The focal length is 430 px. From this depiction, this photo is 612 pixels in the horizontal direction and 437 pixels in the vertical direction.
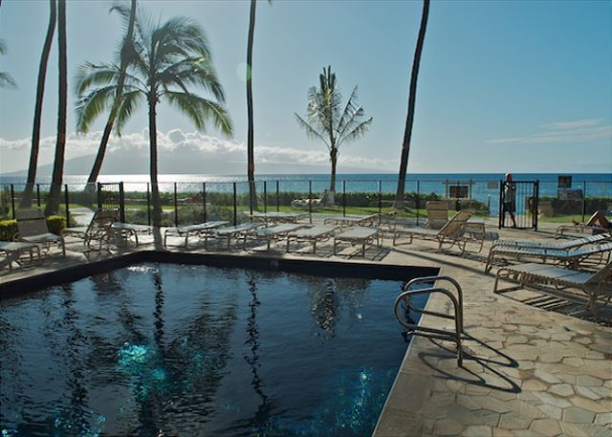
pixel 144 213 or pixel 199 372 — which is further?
pixel 144 213

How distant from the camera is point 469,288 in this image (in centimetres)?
578

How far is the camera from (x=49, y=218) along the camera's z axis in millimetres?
10672

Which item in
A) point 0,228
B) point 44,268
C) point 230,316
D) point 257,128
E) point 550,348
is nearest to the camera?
point 550,348

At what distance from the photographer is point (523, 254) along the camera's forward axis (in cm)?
602

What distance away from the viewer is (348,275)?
7422 mm

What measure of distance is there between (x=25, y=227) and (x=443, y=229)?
26.4 ft

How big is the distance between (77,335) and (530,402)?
4.62m

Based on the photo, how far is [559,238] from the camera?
9703 millimetres

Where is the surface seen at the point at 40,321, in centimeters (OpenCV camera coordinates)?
(-334, 130, 541)

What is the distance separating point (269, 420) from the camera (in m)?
3.23

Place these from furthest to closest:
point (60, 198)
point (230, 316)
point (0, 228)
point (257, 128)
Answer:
point (257, 128) > point (60, 198) > point (0, 228) > point (230, 316)

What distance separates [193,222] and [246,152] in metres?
5.48

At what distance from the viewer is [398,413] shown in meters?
2.70

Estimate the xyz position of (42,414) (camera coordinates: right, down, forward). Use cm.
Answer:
(-207, 154, 338)

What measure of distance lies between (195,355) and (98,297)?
288 centimetres

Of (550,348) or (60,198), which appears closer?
(550,348)

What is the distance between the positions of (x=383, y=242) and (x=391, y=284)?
9.83ft

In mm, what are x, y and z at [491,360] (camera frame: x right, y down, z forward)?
(1528, 1168, 3551)

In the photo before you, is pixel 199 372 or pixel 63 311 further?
pixel 63 311

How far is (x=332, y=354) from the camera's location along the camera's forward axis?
432 centimetres

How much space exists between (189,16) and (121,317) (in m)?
11.4

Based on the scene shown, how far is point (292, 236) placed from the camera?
8734mm
